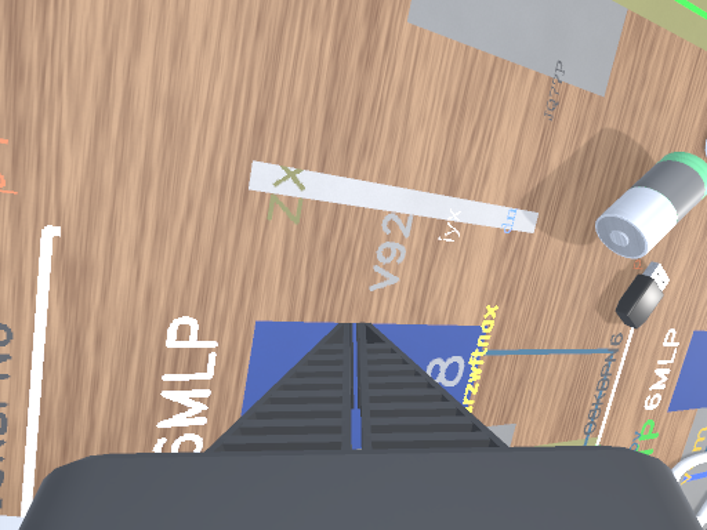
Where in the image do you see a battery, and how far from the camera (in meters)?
(653, 204), 0.221 meters

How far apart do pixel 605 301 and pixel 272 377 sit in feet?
0.59

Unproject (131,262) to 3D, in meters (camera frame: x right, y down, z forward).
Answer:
(-0.066, -0.001, 0.148)

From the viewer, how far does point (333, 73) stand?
0.531ft

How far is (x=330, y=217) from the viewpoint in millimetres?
174

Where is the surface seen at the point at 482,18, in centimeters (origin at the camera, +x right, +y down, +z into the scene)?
(4.7, -9.0, 18.2)

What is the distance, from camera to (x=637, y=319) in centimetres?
26.0

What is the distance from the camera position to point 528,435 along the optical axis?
0.26m

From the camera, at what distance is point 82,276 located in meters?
0.14

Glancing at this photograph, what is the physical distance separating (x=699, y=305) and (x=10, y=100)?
1.149 ft

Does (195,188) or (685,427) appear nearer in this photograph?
(195,188)

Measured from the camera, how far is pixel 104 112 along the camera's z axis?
13.5 cm

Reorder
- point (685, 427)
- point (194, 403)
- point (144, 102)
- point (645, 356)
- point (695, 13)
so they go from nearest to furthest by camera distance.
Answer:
1. point (144, 102)
2. point (194, 403)
3. point (695, 13)
4. point (645, 356)
5. point (685, 427)

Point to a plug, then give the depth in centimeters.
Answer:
[642, 296], 25.6 centimeters

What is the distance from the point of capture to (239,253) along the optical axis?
163 millimetres

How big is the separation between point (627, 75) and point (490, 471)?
214 millimetres

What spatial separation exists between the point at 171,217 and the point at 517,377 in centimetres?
17.6

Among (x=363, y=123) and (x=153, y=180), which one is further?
(x=363, y=123)

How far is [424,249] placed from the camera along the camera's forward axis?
0.20 metres
